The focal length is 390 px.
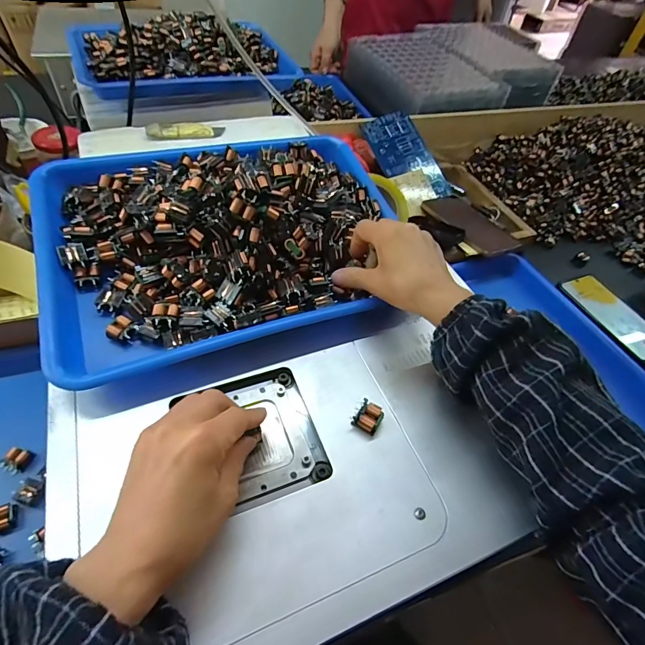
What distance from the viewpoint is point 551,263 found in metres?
0.69

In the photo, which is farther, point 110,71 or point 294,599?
point 110,71

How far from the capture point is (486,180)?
75.2cm

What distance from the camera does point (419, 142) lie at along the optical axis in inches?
28.80

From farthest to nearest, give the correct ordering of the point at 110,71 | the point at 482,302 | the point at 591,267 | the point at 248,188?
the point at 591,267 → the point at 110,71 → the point at 248,188 → the point at 482,302

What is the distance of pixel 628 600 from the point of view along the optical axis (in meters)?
0.20

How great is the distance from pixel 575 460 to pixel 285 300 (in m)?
0.23

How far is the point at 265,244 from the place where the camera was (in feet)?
1.13

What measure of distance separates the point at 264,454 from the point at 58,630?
0.15m

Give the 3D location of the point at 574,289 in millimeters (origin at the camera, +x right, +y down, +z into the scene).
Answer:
(397, -52, 619)

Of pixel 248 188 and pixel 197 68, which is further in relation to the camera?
pixel 197 68

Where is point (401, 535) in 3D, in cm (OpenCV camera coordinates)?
(5.1, 13.8, 25.4)

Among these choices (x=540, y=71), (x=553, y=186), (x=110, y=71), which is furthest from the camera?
(x=540, y=71)

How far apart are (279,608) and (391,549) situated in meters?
0.07

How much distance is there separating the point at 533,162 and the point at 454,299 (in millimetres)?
618

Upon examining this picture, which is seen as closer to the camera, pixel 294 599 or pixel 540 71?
pixel 294 599

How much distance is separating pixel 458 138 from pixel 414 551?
0.81 metres

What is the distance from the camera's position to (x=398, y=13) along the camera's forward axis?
1.21 meters

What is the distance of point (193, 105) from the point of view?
617mm

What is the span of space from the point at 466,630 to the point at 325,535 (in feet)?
3.27

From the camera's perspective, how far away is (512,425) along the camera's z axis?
259 millimetres

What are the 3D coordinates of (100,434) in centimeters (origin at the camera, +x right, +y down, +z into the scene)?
(-15.8, 8.0, 28.0)

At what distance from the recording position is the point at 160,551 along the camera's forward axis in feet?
0.63
